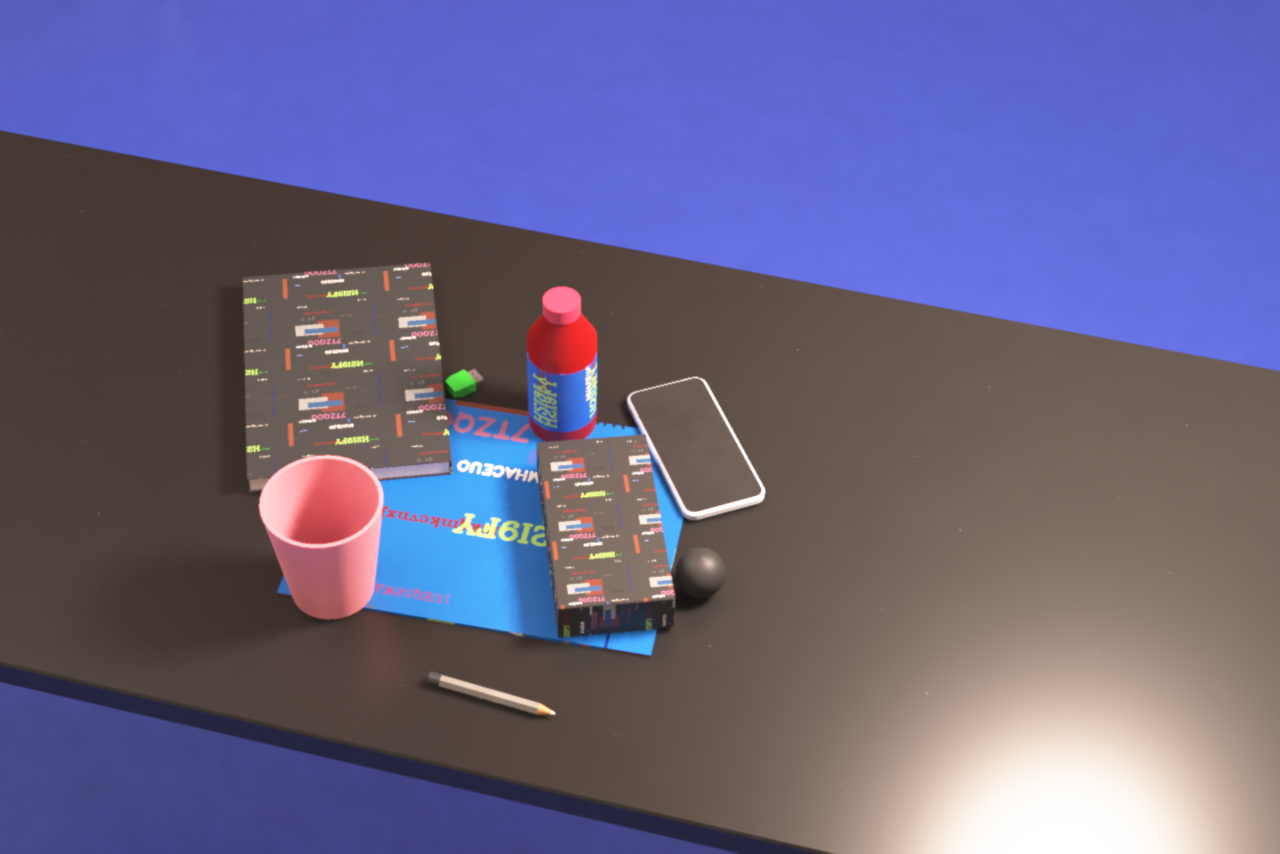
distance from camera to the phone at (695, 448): 1.8 m
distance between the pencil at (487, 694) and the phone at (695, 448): 0.3 m
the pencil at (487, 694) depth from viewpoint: 1.6 m
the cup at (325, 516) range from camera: 1.7 m
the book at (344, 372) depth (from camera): 1.8 m
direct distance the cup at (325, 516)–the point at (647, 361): 0.3 m
